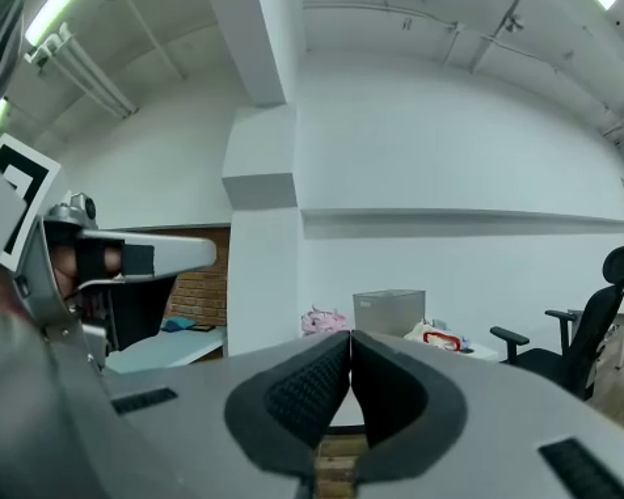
The depth at the surface at 321,236 is 119.4 cm.
The distance of the surface at 338,115 from the surface at 439,248 is about 109.8 cm.
Measured from the camera, the surface at 272,164 is 95.9 cm away.
